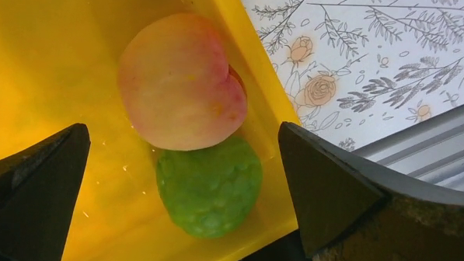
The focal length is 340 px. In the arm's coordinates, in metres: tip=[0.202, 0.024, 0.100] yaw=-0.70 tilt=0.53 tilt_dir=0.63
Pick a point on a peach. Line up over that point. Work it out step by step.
Peach: at (183, 93)
Spot straight below the gripper: (177, 110)
Error right in the image ≈ 0.003 m
Error up in the image ≈ 0.009 m
Image right, in the arm's axes = (cos(yaw), sin(yaw)) = (cos(-0.70), sin(-0.70)) = (0.765, -0.644)
Image up, in the arm's axes = (-sin(yaw), cos(yaw)) = (0.644, 0.765)
Move = error right × image right + error up × image up = 0.003 × (0.765, -0.644) + 0.009 × (0.644, 0.765) = (0.008, 0.005) m
Target = tip + move = (0.202, 0.024) + (0.008, 0.005) = (0.210, 0.029) m
Length of the move = √(0.008² + 0.005²) = 0.009 m
Lined up already (within 0.02 m)? 0.009 < 0.02, so yes
